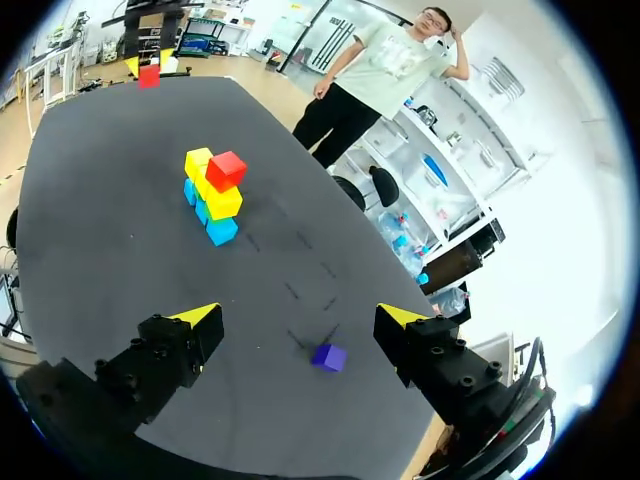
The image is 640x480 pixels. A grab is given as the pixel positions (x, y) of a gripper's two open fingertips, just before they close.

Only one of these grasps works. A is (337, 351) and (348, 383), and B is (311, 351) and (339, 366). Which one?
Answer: B

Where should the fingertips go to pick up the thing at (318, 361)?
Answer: [[306, 348], [343, 368]]

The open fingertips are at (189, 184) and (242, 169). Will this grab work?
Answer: Yes

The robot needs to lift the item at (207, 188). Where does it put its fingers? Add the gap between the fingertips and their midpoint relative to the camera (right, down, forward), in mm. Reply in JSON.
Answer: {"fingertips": [[186, 185], [251, 175]], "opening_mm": 84, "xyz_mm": [-97, -60, 222]}

